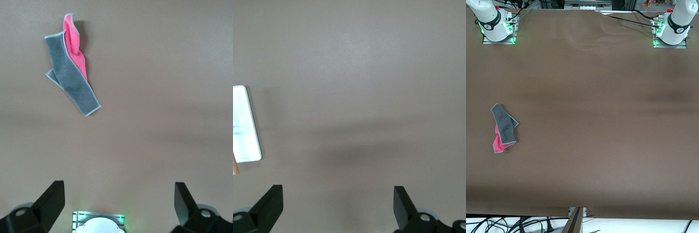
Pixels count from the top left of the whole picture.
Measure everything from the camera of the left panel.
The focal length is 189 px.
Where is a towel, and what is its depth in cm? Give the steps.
Pixel: (72, 77)
Edges: (45, 74), (85, 62)
Size in the image = √((85 - 45)² + (74 - 62)²) = 42 px
Actual size ≈ 12.4 cm
Depth = focal length × actual size / size in the image = 189 × 12.4 / 42 = 55.8 cm
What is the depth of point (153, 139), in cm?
61.3
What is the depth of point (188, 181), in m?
0.668
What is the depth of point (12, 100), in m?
0.562
